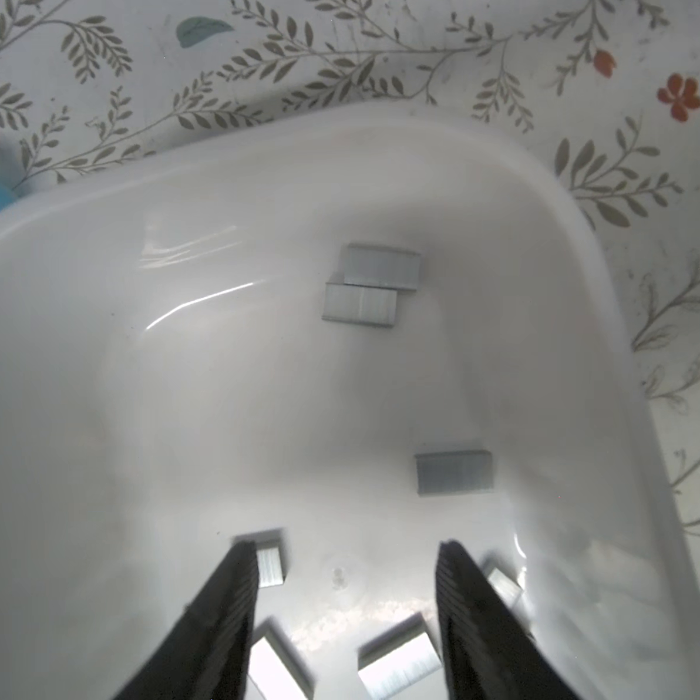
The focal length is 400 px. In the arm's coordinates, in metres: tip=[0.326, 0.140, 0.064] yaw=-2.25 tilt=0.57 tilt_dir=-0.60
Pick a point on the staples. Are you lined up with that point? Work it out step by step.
Staples: pixel (378, 267)
Going straight down, the gripper lands at: (350, 500)
Offset right in the image ≈ 0.011 m
Offset up in the image ≈ 0.079 m
Image right, in the arm's axes = (cos(yaw), sin(yaw)) = (cos(-2.25), sin(-2.25)) = (-0.628, -0.778)
Image up, in the arm's axes = (-sin(yaw), cos(yaw)) = (0.778, -0.628)
Move = offset right × image right + offset up × image up = 0.011 × (-0.628, -0.778) + 0.079 × (0.778, -0.628) = (0.055, -0.058) m
Target = tip + move = (0.326, 0.140) + (0.055, -0.058) = (0.381, 0.082) m
Length of the move = √(0.055² + (-0.058)²) = 0.080 m
Lined up (within 0.02 m)? 0.080 ≥ 0.02, so no
